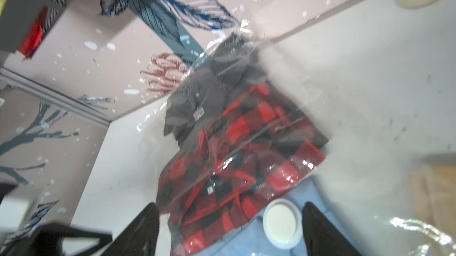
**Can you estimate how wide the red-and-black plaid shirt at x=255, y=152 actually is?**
Approx. 17.0 centimetres

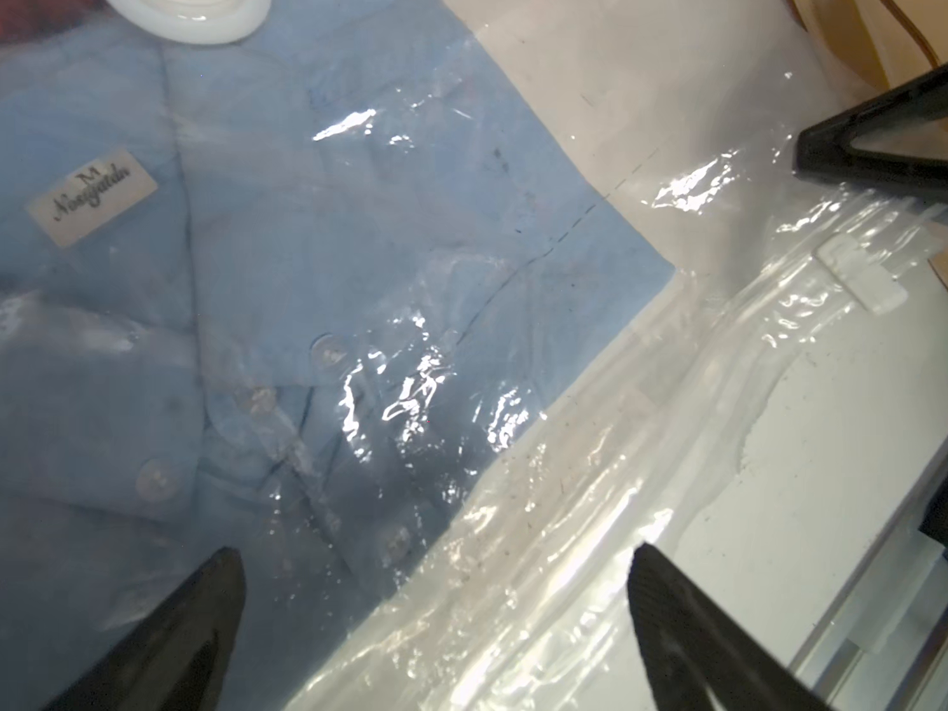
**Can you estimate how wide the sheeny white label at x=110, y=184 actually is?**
Approx. 1.7 centimetres

